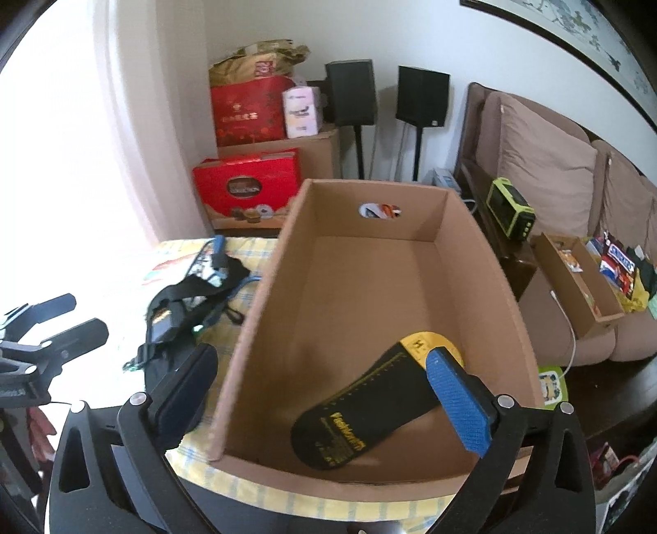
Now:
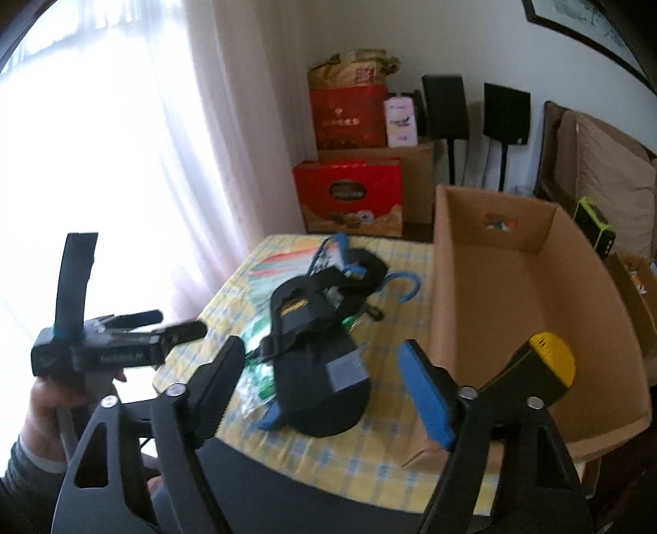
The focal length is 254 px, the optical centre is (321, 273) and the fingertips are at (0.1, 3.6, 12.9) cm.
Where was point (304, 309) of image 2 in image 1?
[168, 318]
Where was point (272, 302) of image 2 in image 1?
[148, 312]
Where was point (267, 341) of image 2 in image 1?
[140, 349]
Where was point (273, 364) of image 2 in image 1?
[144, 370]
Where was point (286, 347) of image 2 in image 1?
[151, 355]
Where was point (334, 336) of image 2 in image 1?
[181, 345]
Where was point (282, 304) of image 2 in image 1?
[154, 314]
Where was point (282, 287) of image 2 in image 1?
[156, 297]
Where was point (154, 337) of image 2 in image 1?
[30, 366]
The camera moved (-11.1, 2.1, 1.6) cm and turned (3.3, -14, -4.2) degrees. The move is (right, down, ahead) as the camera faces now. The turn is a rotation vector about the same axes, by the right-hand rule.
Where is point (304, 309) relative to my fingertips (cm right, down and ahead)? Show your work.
In image 1: (168, 318)
Lens distortion: too large to triangulate
Depth by eye ≈ 30.6 cm
Right of the camera = (x - centre x) * depth / focal length = (304 - 321) * 30.6 / 254 = -2.0 cm
Down from the camera = (y - centre y) * depth / focal length = (309 - 273) * 30.6 / 254 = 4.3 cm
Offset = (right, down, depth) - fingertips = (-2.0, 4.3, 30.6) - (0.1, 3.6, 12.9) = (-2.1, 0.7, 17.7) cm
Is that point where the fingertips would close? no
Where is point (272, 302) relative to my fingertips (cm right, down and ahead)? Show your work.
In image 1: (148, 312)
Lens distortion: too large to triangulate
Depth by eye ≈ 33.7 cm
Right of the camera ≈ -6.6 cm
Down from the camera ≈ 4.0 cm
Offset = (right, down, depth) - fingertips = (-6.6, 4.0, 33.7) - (0.1, 3.6, 12.9) = (-6.7, 0.4, 20.8) cm
Is that point where the fingertips would close? no
